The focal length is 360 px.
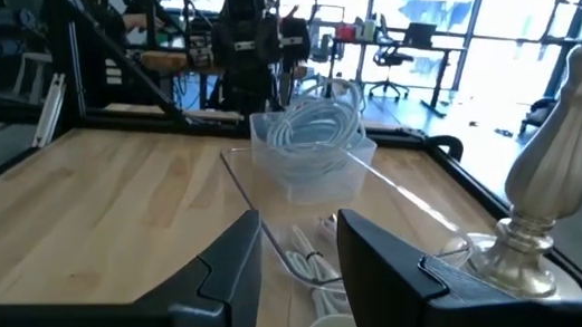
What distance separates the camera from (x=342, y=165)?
51.2 centimetres

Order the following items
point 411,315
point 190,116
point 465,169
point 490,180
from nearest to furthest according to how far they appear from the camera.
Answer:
point 411,315, point 465,169, point 190,116, point 490,180

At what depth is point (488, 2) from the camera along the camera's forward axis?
13.626 ft

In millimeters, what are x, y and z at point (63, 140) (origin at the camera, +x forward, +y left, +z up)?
(645, 419, 43)

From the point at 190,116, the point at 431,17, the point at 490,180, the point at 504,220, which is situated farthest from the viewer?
the point at 431,17

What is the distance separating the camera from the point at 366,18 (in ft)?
14.183

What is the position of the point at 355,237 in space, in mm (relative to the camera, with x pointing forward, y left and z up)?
(95, -17, -19)

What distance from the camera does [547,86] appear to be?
4137mm

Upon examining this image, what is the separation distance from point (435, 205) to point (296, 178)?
0.718 feet

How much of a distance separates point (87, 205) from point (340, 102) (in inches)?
15.35

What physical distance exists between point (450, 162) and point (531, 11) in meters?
4.455

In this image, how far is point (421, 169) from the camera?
0.687m

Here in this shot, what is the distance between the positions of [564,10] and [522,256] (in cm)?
488.8

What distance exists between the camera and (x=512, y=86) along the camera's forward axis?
13.875 ft

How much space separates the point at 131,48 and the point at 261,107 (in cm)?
129.7

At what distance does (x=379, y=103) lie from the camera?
179.41 inches

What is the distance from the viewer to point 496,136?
3.810 m

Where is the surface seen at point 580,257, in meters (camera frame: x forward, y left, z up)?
(2.011, -1.553, -0.505)

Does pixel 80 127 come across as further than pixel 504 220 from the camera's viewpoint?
Yes

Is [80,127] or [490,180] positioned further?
[490,180]

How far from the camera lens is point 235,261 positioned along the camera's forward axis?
7.2cm

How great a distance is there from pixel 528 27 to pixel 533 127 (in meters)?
1.213

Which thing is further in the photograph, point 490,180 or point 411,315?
point 490,180
